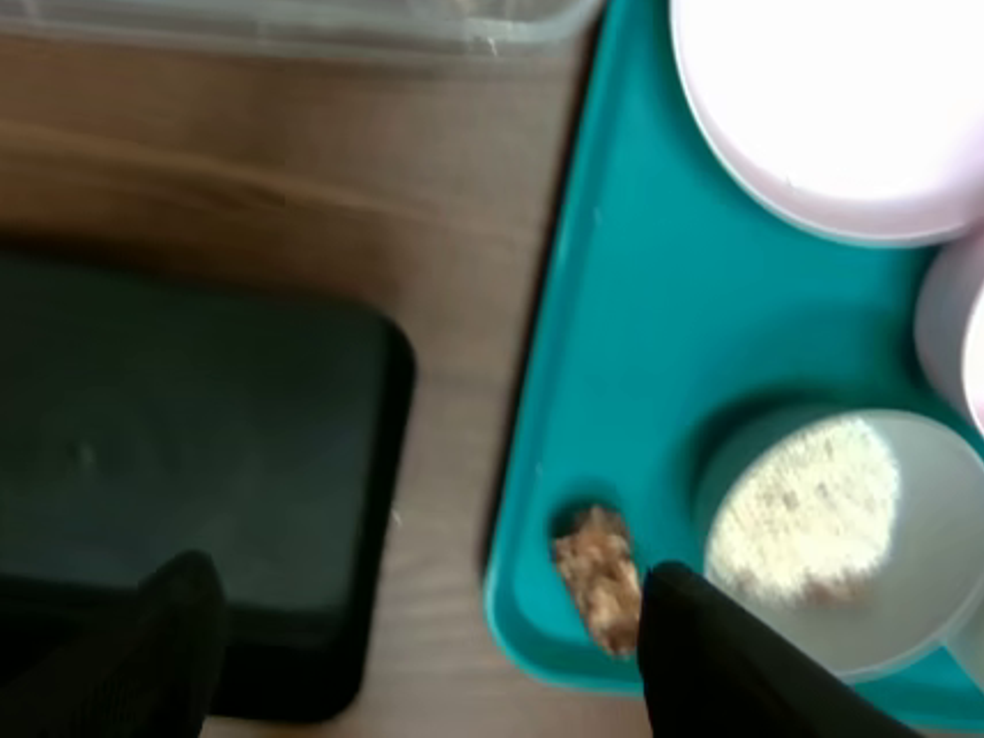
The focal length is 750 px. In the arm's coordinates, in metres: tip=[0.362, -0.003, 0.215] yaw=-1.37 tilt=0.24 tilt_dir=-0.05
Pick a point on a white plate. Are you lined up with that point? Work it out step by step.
White plate: at (916, 44)
Going straight down, the gripper lands at: (399, 288)
Offset right in the picture ≈ 0.204 m
Offset up in the picture ≈ 0.098 m
Picture right, in the arm's axes = (cos(yaw), sin(yaw)) = (cos(-1.37), sin(-1.37)) = (0.199, -0.980)
Picture up, in the arm's axes = (-sin(yaw), cos(yaw)) = (0.980, 0.199)
Move = offset right × picture right + offset up × picture up = 0.204 × (0.199, -0.980) + 0.098 × (0.980, 0.199) = (0.137, -0.180) m
Target = tip + move = (0.362, -0.003) + (0.137, -0.180) = (0.499, -0.183) m
Length of the move = √(0.137² + (-0.180)²) = 0.226 m
Lined up (within 0.02 m)? 0.226 ≥ 0.02, so no
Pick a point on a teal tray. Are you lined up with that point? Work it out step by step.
Teal tray: at (716, 313)
Going straight down, the gripper lands at: (399, 288)
Offset right in the picture ≈ 0.134 m
Offset up in the picture ≈ -0.011 m
Picture right, in the arm's axes = (cos(yaw), sin(yaw)) = (cos(-1.37), sin(-1.37)) = (0.199, -0.980)
Picture up, in the arm's axes = (-sin(yaw), cos(yaw)) = (0.980, 0.199)
Move = offset right × picture right + offset up × picture up = 0.134 × (0.199, -0.980) + (-0.011) × (0.980, 0.199) = (0.016, -0.134) m
Target = tip + move = (0.362, -0.003) + (0.016, -0.134) = (0.378, -0.137) m
Length of the move = √(0.016² + (-0.134)²) = 0.135 m
Lined up (within 0.02 m)? 0.135 ≥ 0.02, so no
